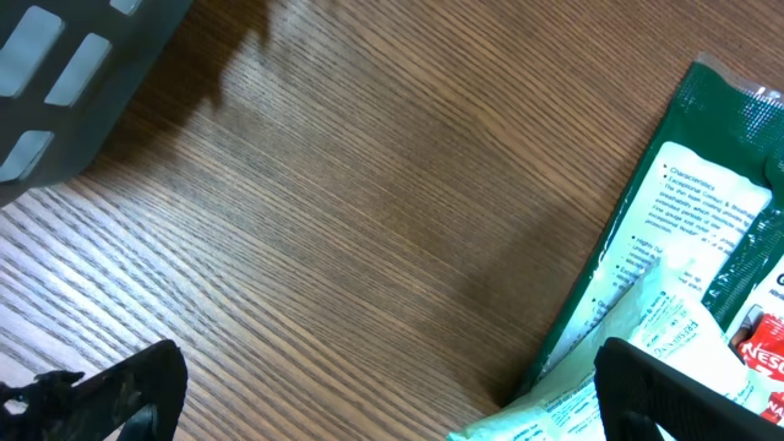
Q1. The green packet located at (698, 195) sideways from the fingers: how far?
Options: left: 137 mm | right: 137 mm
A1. right: 137 mm

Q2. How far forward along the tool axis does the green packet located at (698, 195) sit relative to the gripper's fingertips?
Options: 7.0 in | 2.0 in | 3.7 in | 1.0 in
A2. 3.7 in

